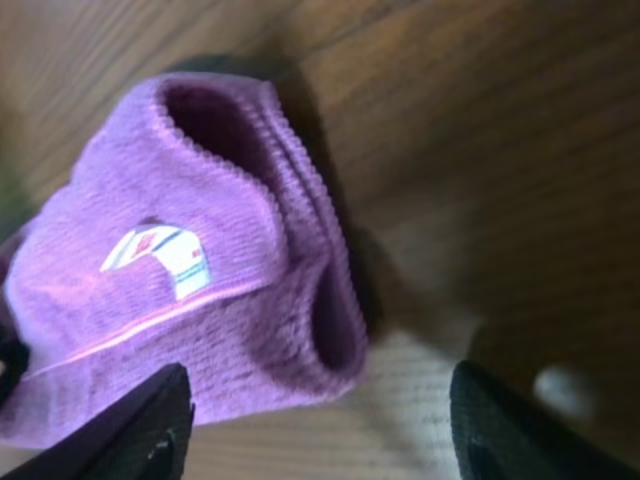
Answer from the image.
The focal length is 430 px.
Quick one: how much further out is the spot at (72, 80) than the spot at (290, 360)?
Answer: around 3.9 inches
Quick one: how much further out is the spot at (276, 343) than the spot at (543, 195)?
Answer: around 0.9 inches
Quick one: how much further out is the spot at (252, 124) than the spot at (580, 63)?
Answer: around 1.4 inches
